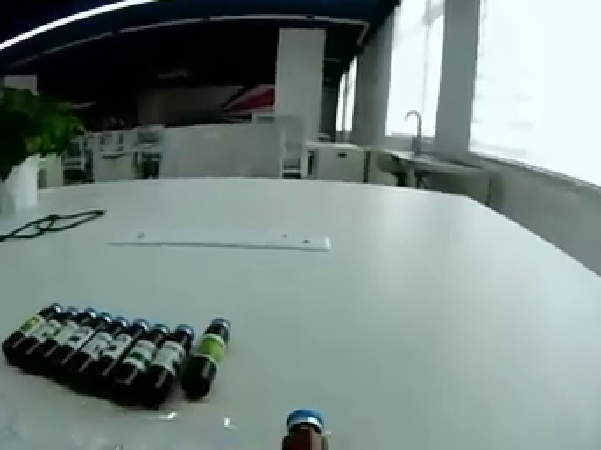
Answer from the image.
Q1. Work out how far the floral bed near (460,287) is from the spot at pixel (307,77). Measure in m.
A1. no floral bed in this image

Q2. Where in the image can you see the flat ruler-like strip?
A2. (218,240)

